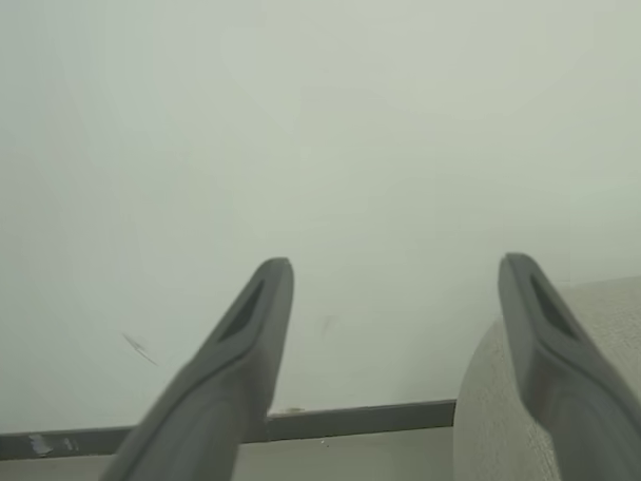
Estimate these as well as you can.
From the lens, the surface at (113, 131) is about 0.680 m away.
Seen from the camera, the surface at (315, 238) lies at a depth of 0.707 m.
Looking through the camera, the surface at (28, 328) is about 0.796 m away.
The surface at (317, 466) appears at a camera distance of 0.768 m.
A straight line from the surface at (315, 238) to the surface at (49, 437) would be 0.572 m long.
